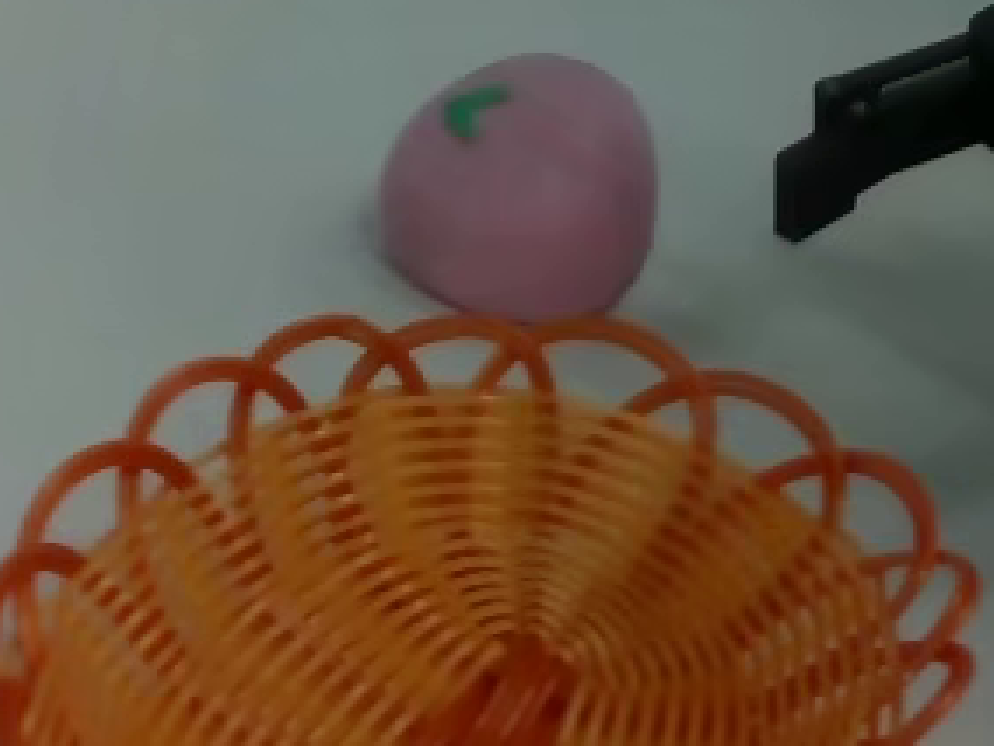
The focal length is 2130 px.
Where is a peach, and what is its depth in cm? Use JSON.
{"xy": [516, 183], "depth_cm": 44.9}
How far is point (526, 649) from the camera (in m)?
0.344
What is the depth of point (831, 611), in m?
0.338
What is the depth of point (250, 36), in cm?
59.6
